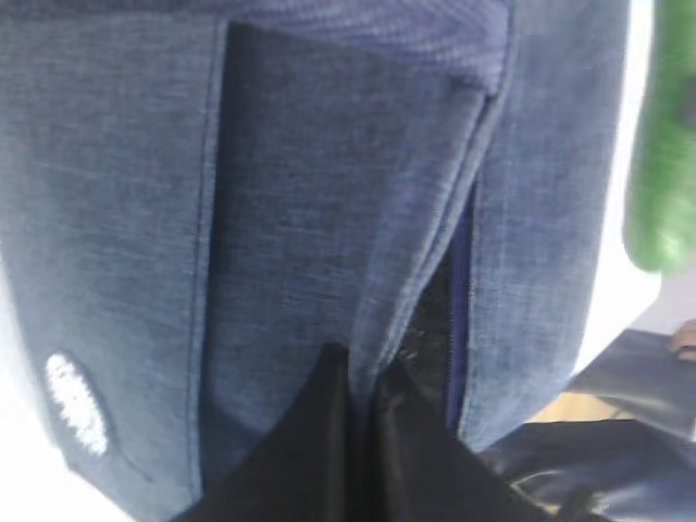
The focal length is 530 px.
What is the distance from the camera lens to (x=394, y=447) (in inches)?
3.08

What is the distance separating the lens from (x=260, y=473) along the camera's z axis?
7.1cm

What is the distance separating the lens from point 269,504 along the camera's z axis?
0.209ft

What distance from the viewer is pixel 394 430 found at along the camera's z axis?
0.272ft

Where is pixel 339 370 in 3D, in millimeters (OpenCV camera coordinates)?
(-2, 24, 102)

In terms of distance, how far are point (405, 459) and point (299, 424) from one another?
0.060ft

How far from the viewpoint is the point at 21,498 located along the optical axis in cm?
23.3

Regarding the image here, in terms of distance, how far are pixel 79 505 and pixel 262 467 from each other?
0.751ft

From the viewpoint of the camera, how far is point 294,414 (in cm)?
8.7

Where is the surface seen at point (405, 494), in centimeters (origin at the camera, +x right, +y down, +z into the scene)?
(0.7, 3.1, 6.6)

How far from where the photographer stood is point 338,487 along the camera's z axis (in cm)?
6.9

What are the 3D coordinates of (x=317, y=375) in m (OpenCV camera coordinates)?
(-0.006, 0.025, 0.100)

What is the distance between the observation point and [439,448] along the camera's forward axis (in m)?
0.077

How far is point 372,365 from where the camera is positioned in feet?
0.341
